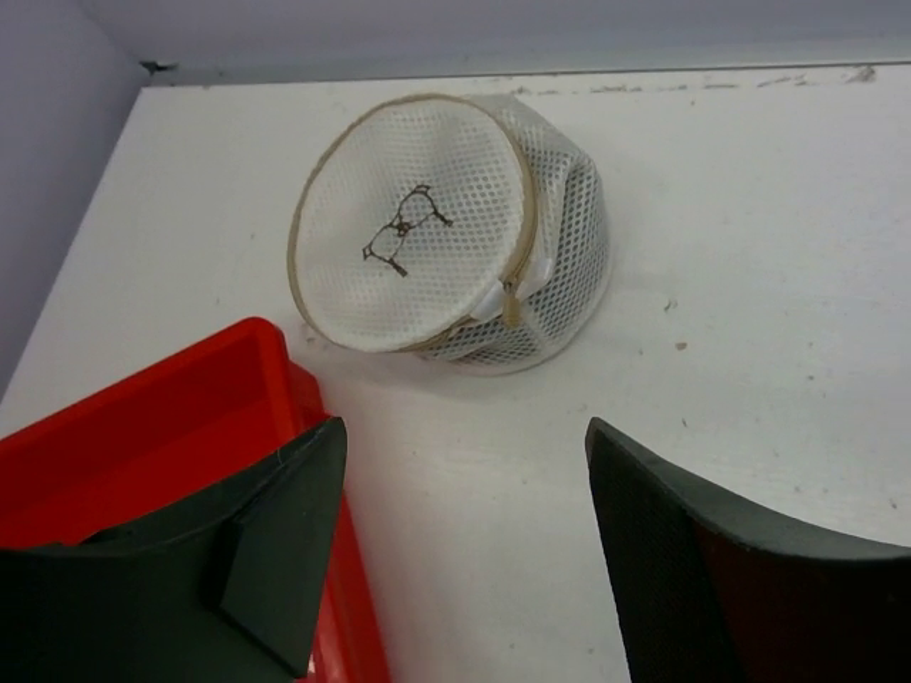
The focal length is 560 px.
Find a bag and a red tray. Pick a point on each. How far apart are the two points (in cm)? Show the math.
Bag: pixel (447, 241), depth ≈ 30.8 cm
Red tray: pixel (118, 456), depth ≈ 42.4 cm
Offset in the image plane ≈ 29.2 cm
Depth offset = 42.4 − 30.8 = 11.6 cm
Distance = √(offset in the image plane² + depth offset²) = √(29.2² + 11.6²) = 31.4 cm
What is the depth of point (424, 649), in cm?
33.2
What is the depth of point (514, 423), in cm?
35.8
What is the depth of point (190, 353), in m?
0.353
